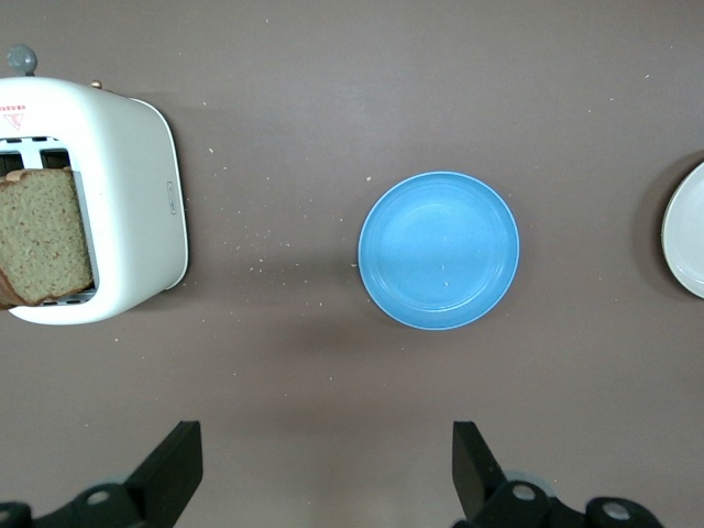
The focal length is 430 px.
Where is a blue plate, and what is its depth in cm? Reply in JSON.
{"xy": [438, 239], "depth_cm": 53.8}
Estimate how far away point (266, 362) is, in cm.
58.2
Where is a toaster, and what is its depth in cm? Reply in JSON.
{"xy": [59, 123], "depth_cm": 35.8}
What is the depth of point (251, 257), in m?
0.550
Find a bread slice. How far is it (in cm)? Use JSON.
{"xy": [45, 261], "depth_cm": 35.1}
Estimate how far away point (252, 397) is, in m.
0.594
